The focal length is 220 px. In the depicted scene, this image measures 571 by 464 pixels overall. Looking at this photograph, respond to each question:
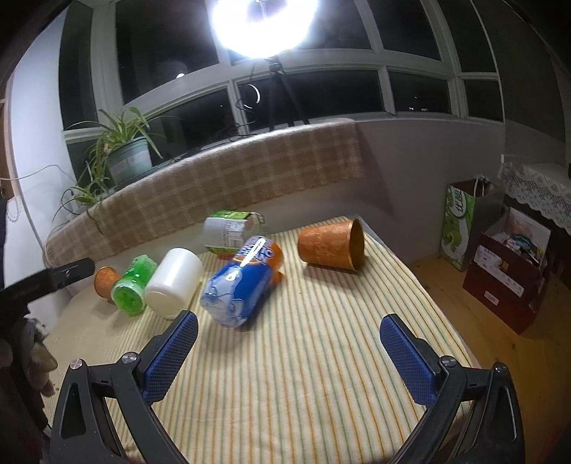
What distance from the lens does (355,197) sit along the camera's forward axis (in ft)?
1.560

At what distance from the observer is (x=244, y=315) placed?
24.7cm

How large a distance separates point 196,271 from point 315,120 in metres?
1.100

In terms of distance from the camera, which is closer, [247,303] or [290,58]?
[247,303]

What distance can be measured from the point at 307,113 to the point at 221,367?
1224 mm

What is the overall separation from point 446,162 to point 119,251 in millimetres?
899

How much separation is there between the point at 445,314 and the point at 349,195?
1.293 feet

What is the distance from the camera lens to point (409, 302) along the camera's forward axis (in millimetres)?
230

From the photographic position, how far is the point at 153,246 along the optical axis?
0.447 m

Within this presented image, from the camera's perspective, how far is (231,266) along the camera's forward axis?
0.883 feet

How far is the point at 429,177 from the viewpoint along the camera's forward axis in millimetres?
479

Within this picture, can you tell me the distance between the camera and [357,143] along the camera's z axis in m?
0.403

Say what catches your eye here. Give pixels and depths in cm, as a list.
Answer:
- white cup (175, 281): 28.2 cm

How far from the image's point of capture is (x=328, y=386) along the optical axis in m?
0.175

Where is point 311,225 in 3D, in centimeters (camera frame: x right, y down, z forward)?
(5.2, -4.5, 45.4)

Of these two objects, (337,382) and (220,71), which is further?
(220,71)

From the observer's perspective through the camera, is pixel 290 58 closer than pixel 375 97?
Yes

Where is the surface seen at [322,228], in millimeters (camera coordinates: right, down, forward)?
(51, -26, 303)
